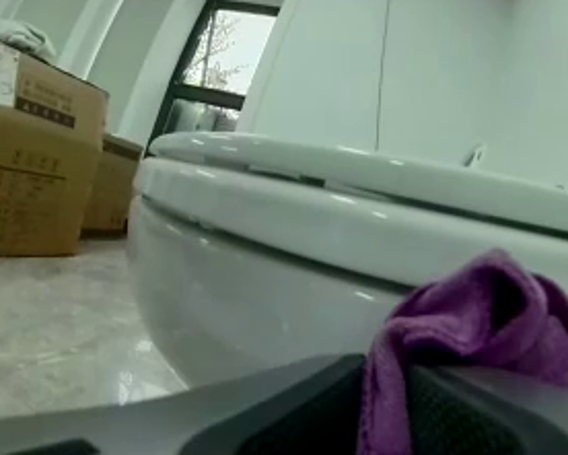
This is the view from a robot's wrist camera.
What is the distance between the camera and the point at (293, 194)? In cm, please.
I'd estimate 13.9 cm.

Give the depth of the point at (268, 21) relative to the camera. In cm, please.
Maybe 216.4 cm.

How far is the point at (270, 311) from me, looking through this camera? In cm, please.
The camera is 14.4 cm from the point at (270, 311).

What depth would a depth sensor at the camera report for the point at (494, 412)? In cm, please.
Approximately 5.3 cm.

